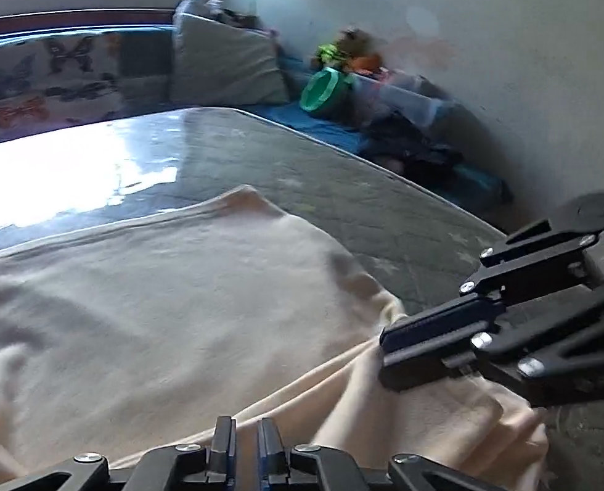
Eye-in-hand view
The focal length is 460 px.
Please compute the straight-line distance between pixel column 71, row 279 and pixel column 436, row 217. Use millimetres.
Approximately 382 millimeters
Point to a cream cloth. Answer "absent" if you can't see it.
column 144, row 309
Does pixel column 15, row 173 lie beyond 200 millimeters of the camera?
Yes
